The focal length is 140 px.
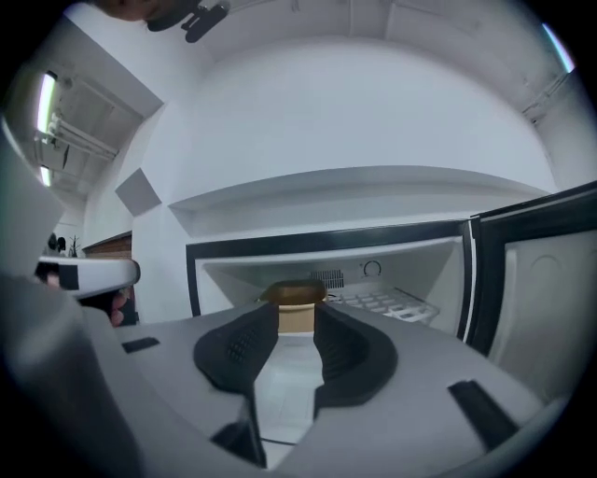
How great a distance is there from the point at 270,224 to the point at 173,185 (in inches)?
22.12

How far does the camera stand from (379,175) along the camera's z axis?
0.484 m

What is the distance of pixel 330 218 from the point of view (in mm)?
588

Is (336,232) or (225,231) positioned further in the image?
(225,231)

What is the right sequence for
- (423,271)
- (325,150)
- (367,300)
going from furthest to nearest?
(325,150) → (367,300) → (423,271)

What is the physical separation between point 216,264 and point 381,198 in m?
0.652

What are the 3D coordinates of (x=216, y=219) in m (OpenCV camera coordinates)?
(-0.425, -0.082, 0.664)

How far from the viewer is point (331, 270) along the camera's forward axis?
0.351 meters

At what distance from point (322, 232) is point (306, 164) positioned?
0.387 metres

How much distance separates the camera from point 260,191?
0.581 metres

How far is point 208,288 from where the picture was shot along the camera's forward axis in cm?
18.6

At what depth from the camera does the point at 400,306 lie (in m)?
0.213

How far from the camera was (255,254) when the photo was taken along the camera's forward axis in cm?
16.5

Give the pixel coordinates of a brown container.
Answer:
(294, 294)

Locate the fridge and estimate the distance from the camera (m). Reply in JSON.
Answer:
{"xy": [410, 272], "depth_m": 0.249}

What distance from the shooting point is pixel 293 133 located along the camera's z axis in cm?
47.8

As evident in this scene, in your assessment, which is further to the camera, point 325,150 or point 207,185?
point 207,185

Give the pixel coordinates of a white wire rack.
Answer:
(387, 302)

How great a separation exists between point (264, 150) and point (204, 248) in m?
0.466

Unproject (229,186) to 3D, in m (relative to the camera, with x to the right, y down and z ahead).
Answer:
(-0.268, -0.191, 0.496)
